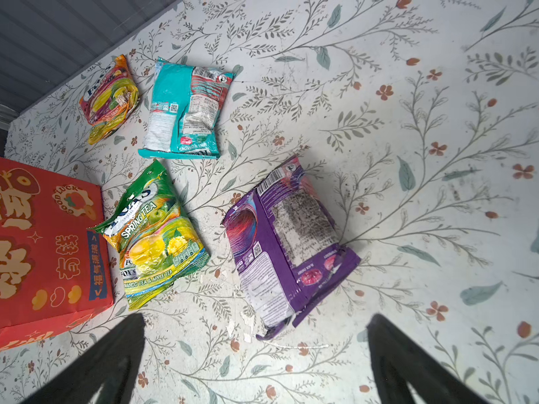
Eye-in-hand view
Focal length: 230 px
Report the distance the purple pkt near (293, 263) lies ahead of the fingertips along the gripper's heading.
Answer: Around 9.7 cm
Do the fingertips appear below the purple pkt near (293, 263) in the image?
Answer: Yes
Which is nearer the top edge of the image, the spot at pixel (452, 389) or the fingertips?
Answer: The fingertips
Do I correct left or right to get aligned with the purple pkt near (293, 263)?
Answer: Right
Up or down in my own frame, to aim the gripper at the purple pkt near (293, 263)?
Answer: Down
